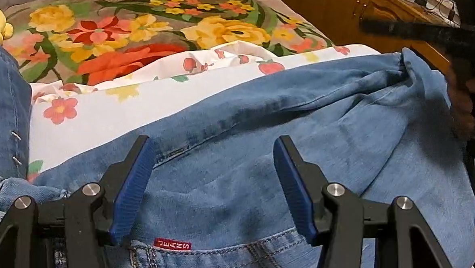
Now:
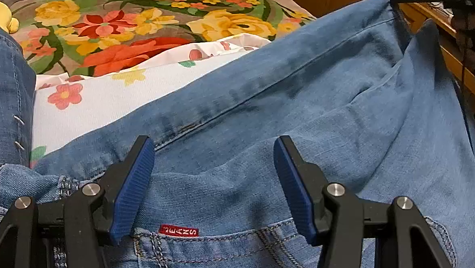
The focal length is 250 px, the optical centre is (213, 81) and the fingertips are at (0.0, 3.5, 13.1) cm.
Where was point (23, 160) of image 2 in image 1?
[21, 175]
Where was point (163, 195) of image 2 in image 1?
[155, 213]
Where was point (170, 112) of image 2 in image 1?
[160, 138]
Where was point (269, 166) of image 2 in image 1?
[259, 183]
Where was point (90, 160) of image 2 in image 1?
[85, 179]
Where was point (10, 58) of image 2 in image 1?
[6, 74]
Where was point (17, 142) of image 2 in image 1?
[15, 158]
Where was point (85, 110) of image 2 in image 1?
[80, 126]
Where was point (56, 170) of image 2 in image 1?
[54, 186]
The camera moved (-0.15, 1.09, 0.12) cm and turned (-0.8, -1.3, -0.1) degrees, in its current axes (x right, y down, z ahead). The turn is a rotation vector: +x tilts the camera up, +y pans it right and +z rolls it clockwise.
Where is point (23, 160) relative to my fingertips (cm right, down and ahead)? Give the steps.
Match in image 1: (21, 175)
Lens distortion: too large to triangulate
Depth ≈ 12.5 cm
Right of the camera ≈ -12.8 cm
Down from the camera ≈ 5.3 cm
From the fingertips = (right, down, depth) − fingertips = (-12.8, 5.3, 12.5) − (0.0, 3.5, 13.1) = (-12.8, 1.8, -0.6) cm
Between the fingers? no
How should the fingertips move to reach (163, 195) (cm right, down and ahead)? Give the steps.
Match in image 1: (155, 213)
Lens distortion: too large to triangulate
Depth ≈ 12.5 cm
Right of the camera ≈ -2.7 cm
Down from the camera ≈ 6.3 cm
From the fingertips = (right, down, depth) − fingertips = (-2.7, 6.3, 12.5) − (0.0, 3.5, 13.1) = (-2.7, 2.8, -0.6) cm
Between the fingers? no
